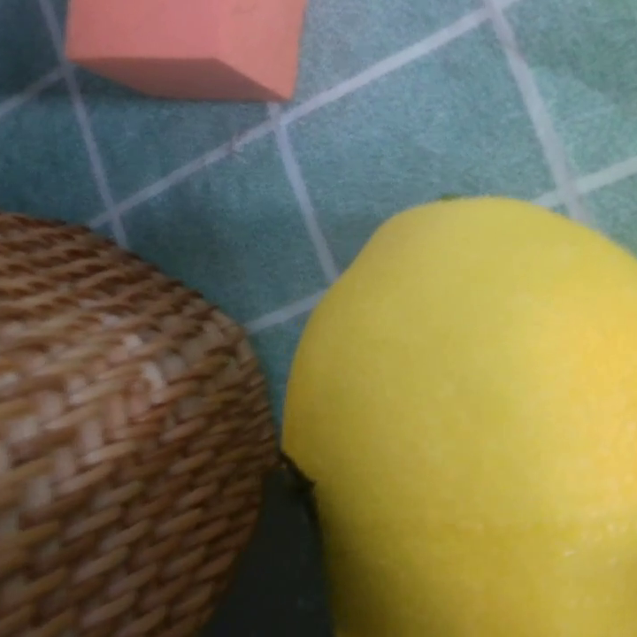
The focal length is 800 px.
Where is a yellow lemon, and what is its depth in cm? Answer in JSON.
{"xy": [517, 416], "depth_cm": 9.5}
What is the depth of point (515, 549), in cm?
9.3
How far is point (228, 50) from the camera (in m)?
0.156
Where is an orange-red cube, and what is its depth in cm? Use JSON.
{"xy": [189, 41], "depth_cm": 15.6}
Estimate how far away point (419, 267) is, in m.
0.110
